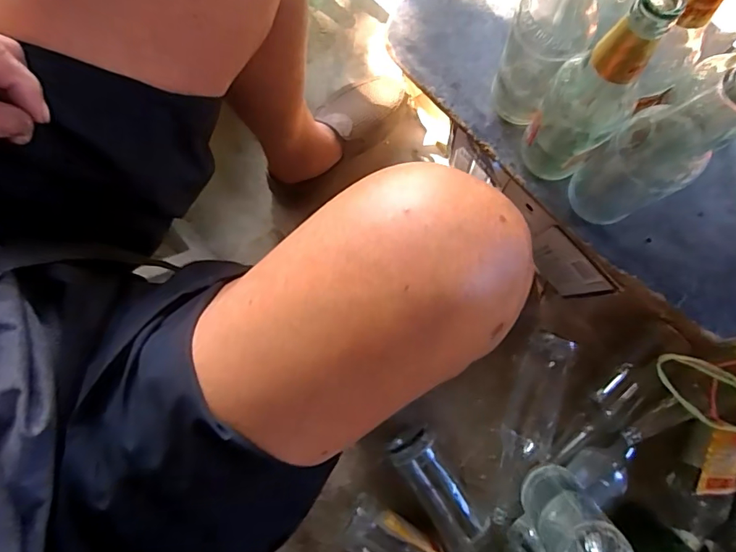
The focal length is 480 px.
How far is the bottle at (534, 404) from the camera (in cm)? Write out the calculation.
Opposite edges: (556, 334), (518, 478)
Actual size ≈ 21.0 cm
Size in the image = √((556 − 518)² + (478 − 334)²) = 149 px
Distance = focal length × actual size / size in the image = 480 × 21.0 / 149 = 67.7 cm
